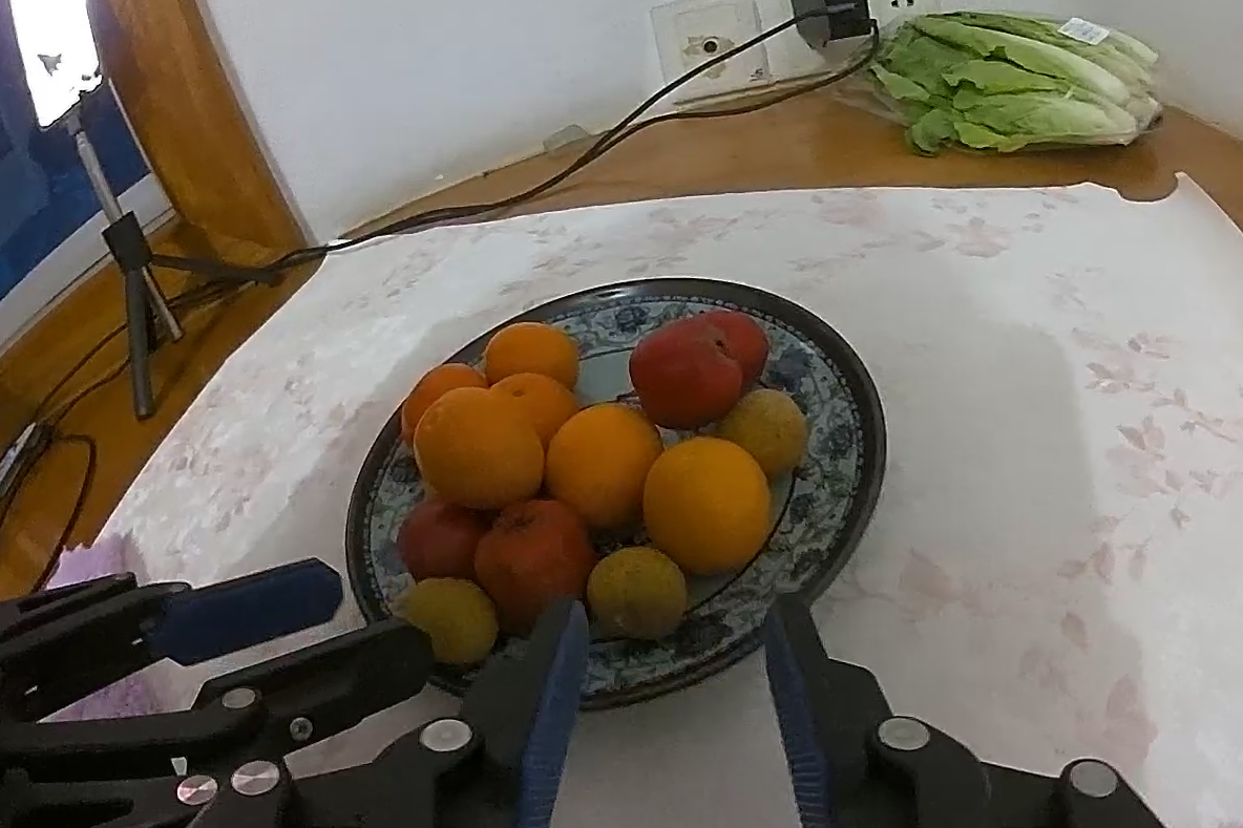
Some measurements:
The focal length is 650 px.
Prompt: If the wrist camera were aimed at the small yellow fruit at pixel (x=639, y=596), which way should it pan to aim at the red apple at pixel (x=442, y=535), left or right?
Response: Left.

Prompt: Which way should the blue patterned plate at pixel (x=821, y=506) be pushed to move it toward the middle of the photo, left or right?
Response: Left.

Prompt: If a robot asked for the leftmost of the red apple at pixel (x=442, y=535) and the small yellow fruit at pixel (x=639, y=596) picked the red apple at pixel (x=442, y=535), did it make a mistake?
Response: No.

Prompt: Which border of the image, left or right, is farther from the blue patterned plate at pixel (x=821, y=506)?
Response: Left.

